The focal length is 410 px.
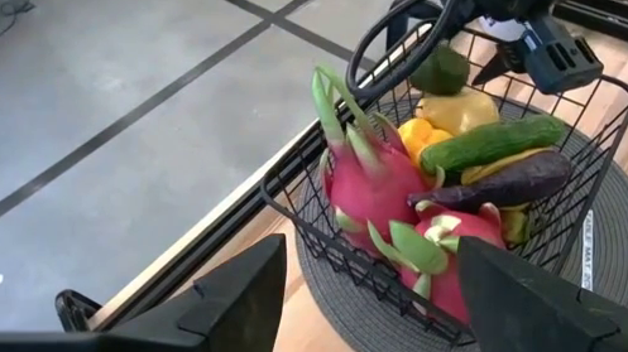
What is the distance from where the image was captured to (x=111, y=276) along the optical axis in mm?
1374

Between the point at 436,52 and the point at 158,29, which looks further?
the point at 158,29

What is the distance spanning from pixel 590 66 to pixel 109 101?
1966 millimetres

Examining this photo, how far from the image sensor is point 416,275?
0.281 m

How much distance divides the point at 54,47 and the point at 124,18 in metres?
0.372

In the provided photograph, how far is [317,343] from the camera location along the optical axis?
369mm

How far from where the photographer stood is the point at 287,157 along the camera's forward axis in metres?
0.406

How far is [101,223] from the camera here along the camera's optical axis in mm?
1504

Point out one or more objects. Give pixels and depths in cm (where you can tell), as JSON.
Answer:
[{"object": "purple eggplant", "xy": [506, 183], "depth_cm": 33.7}, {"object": "black wire basket", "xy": [593, 104]}, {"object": "round green fruit", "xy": [442, 70], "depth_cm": 41.3}]

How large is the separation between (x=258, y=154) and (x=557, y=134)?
1293mm

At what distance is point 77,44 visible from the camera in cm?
218.1

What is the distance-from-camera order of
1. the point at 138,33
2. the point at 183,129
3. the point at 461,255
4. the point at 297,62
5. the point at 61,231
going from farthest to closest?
the point at 138,33 > the point at 297,62 > the point at 183,129 > the point at 61,231 > the point at 461,255

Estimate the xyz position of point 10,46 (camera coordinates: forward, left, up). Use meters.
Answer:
(2.236, 1.571, 0.675)

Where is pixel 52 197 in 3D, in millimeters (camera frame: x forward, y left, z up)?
(1606, 985, -82)

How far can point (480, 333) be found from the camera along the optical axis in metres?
0.090

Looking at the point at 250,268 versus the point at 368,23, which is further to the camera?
the point at 368,23

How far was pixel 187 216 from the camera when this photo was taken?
1.474m

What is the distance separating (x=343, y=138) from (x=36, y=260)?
1.512m
